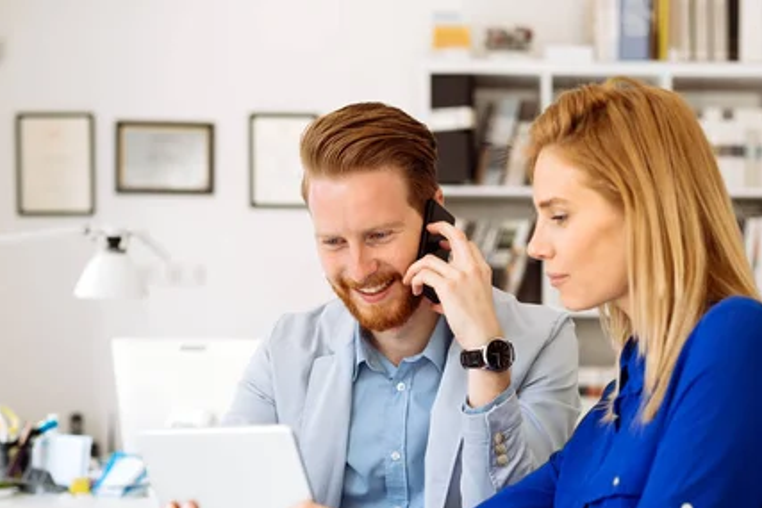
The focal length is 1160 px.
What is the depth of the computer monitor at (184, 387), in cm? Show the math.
Opposite edges: (111, 345), (257, 345)
Actual size ≈ 36.0 cm
Size in the image = 257 − 111 = 146 px
Depth = focal length × actual size ÷ size in the image = 1160 × 36.0 ÷ 146 = 286.0 cm
